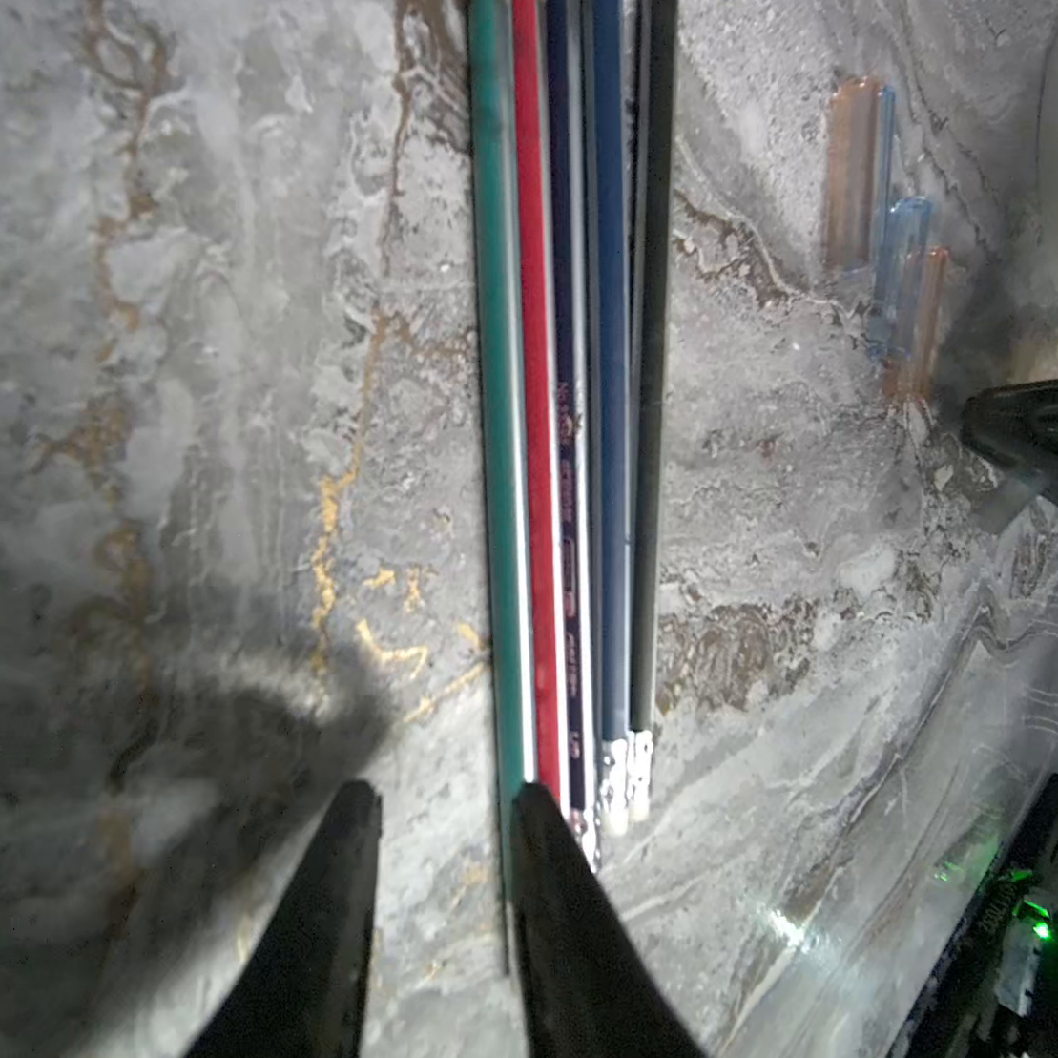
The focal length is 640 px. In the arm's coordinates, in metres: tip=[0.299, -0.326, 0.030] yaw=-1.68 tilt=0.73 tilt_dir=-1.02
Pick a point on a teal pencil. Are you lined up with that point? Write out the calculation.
Teal pencil: at (492, 38)
Where the gripper would land if lowered straight down: (393, 777)
Offset right in the image ~ 0.017 m
Offset up in the image ~ 0.117 m
Image right, in the arm's axes = (cos(yaw), sin(yaw)) = (cos(-1.68), sin(-1.68)) = (-0.109, -0.994)
Image up, in the arm's axes = (-sin(yaw), cos(yaw)) = (0.994, -0.109)
Move = offset right * image right + offset up * image up = 0.017 * (-0.109, -0.994) + 0.117 * (0.994, -0.109) = (0.114, -0.030) m
Target = tip + move = (0.299, -0.326) + (0.114, -0.030) = (0.413, -0.356) m
Length of the move = sqrt(0.114**2 + (-0.030)**2) = 0.118 m
Lined up (within 0.02 m)? 0.118 >= 0.02, so no
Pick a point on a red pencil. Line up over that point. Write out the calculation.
Red pencil: at (524, 86)
Where the gripper would land if lowered straight down: (393, 777)
Offset right in the image ~ 0.024 m
Offset up in the image ~ 0.111 m
Image right, in the arm's axes = (cos(yaw), sin(yaw)) = (cos(-1.68), sin(-1.68)) = (-0.109, -0.994)
Image up, in the arm's axes = (-sin(yaw), cos(yaw)) = (0.994, -0.109)
Move = offset right * image right + offset up * image up = 0.024 * (-0.109, -0.994) + 0.111 * (0.994, -0.109) = (0.108, -0.036) m
Target = tip + move = (0.299, -0.326) + (0.108, -0.036) = (0.407, -0.362) m
Length of the move = sqrt(0.108**2 + (-0.036)**2) = 0.114 m
Already lined up (within 0.02 m)? 0.114 >= 0.02, so no
